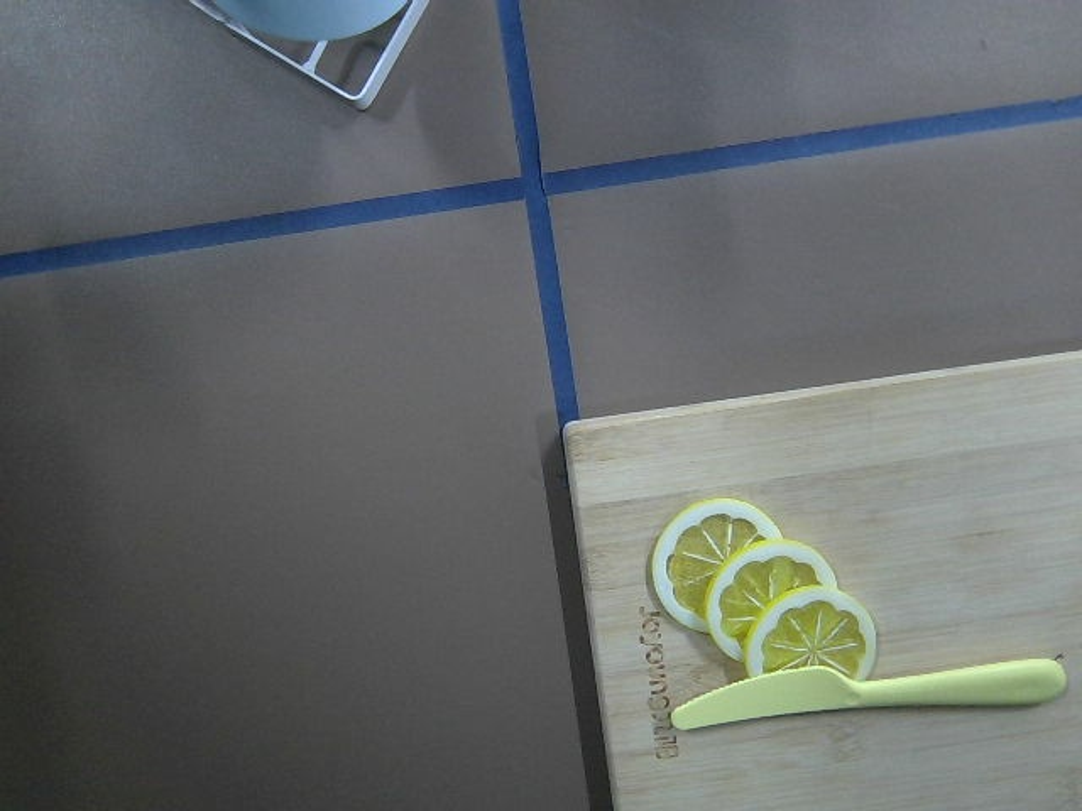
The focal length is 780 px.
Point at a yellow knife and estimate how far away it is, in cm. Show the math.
Pixel: (1027, 680)
Endpoints: (689, 702), (1063, 674)
Size in the image = sqrt((1063 - 689)^2 + (702 - 674)^2) = 375 px
Actual size: about 16.7 cm
Distance from the camera = focal length * actual size / size in the image = 780 * 16.7 / 375 = 34.7 cm
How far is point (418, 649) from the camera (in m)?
0.364
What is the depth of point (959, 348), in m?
0.359
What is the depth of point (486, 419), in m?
0.360
